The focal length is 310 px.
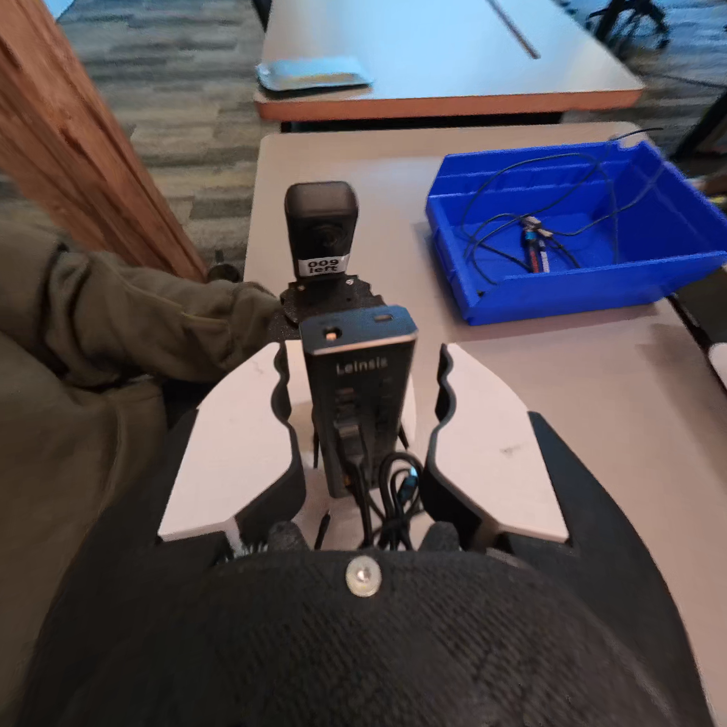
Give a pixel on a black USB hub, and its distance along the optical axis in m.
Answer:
[358, 393], 0.150 m

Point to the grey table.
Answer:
[551,393]

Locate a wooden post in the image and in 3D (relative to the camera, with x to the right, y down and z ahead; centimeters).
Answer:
(78,177), at (-56.2, -36.7, 60.2)

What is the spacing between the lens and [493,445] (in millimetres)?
79

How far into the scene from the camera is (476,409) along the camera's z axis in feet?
0.296

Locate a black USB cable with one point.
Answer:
[393,495]

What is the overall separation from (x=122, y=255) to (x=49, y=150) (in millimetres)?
242

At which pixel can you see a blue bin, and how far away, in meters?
(570,295), 0.351 meters

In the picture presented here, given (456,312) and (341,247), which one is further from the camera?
(456,312)

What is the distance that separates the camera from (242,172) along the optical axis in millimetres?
1724

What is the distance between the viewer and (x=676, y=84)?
225.3 centimetres

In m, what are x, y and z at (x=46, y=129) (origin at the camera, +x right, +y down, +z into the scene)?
(-0.549, -0.405, 0.528)

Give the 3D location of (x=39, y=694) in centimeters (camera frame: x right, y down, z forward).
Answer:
(-4.4, 4.5, 4.1)

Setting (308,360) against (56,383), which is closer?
(308,360)

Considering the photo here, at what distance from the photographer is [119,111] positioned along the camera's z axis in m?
2.020

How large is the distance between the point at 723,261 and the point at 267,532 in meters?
0.507

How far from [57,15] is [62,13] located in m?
0.091

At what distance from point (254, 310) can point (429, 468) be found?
26.5 cm

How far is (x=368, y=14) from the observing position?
77.6 centimetres

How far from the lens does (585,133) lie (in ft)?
2.003

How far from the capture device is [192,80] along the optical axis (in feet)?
7.304

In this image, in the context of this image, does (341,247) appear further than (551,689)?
Yes
